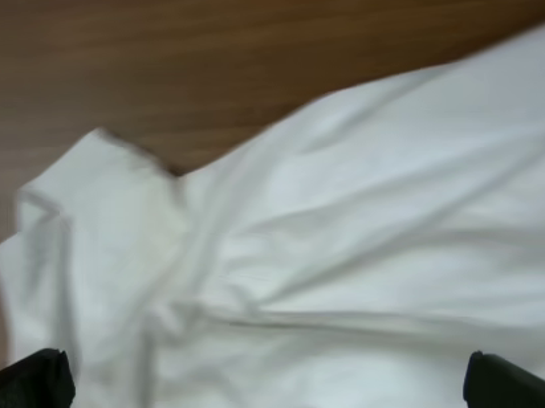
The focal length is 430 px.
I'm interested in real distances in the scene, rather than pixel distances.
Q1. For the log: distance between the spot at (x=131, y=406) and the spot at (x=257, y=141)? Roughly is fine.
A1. 7 inches

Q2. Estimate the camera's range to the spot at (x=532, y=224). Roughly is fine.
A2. 9 inches

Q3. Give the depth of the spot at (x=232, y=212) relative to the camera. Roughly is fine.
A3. 10 inches

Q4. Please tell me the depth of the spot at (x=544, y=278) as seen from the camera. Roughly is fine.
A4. 9 inches

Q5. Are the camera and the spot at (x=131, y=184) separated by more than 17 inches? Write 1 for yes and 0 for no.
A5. 0

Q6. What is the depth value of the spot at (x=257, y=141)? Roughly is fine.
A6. 11 inches

